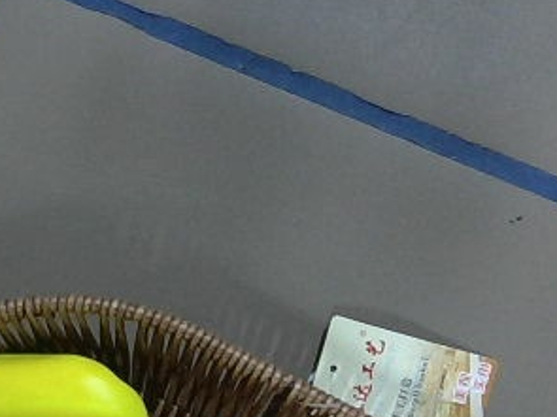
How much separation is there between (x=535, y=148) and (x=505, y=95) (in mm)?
25

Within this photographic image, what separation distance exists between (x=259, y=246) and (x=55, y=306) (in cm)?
9.2

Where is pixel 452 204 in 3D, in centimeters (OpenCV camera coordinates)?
(7.1, -0.1, 36.9)

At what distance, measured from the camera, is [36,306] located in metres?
0.311

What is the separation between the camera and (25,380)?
11.87 inches

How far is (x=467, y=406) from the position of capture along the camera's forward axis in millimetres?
361

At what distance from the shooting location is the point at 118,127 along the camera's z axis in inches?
14.29

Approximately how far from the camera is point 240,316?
0.361 metres

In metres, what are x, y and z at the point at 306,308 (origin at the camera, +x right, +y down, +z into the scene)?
(0.012, 0.042, 0.363)

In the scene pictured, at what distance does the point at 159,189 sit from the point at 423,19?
5.05 inches

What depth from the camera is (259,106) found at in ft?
1.204

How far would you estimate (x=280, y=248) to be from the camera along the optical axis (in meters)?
0.364

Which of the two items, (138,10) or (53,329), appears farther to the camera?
(138,10)

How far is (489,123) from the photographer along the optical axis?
1.221 ft

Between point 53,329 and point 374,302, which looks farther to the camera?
point 374,302

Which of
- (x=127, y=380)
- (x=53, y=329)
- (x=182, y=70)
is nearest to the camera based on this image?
(x=53, y=329)

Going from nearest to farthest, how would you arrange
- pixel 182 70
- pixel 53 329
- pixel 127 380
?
pixel 53 329 < pixel 127 380 < pixel 182 70

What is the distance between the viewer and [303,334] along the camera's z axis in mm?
362

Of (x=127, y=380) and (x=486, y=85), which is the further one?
(x=486, y=85)

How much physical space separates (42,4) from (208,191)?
4.10 inches

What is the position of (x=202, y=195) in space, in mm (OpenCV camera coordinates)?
(-31, -5, 363)

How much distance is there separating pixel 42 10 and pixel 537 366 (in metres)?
0.252

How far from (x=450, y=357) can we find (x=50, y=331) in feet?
0.528
